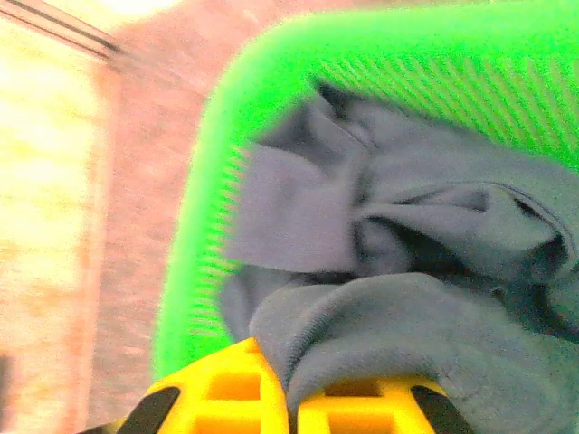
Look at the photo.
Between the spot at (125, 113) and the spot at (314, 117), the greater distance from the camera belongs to the spot at (125, 113).
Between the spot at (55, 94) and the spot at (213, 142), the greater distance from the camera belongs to the spot at (55, 94).
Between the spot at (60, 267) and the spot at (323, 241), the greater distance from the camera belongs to the spot at (60, 267).
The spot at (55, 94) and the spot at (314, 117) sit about 49.5 centimetres from each other.
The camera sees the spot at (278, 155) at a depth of 20.8 centimetres.
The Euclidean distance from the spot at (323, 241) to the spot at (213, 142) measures 8.8 centimetres.
